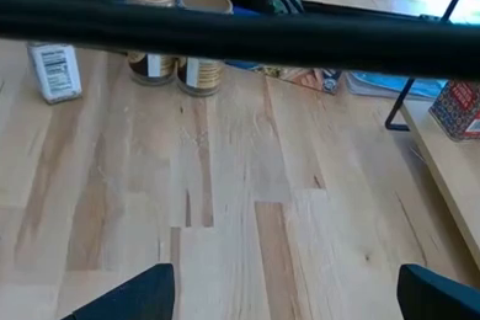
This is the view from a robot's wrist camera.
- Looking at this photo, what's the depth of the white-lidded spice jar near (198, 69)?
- Roughly 48.0 centimetres
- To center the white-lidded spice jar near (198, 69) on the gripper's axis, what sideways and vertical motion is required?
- Left 7.6 centimetres, up 5.0 centimetres
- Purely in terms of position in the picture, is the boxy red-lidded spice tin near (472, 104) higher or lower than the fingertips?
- Higher
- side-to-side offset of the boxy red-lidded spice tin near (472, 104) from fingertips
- Right 23.9 centimetres
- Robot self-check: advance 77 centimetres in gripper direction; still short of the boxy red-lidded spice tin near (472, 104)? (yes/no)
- No
